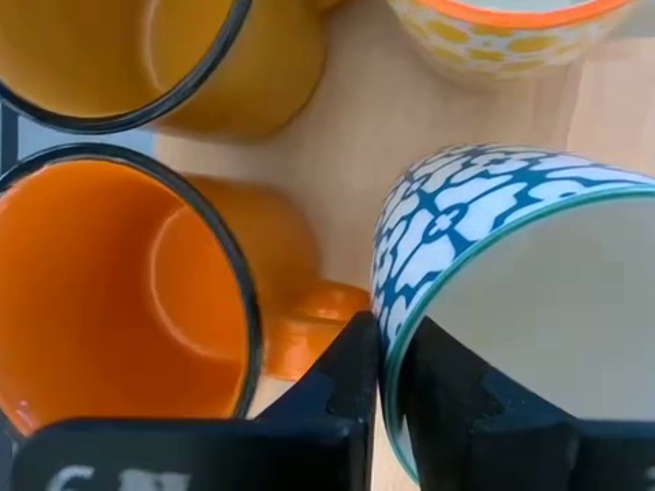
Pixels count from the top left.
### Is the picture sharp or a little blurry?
A little soft and blurry.

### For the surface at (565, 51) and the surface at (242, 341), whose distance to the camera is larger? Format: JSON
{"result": "surface at (242, 341)"}

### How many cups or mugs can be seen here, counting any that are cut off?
There are four cups or mugs in view.

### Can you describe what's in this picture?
Seen from the camera on a gripper, colourful mugs and cups sit on a pale wooden surface, with the dark gripper fingers closing around the rim of a blue-and-white patterned one.

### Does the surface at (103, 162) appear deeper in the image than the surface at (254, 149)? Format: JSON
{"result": false}

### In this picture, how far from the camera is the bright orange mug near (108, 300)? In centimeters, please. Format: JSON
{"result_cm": 20.4}

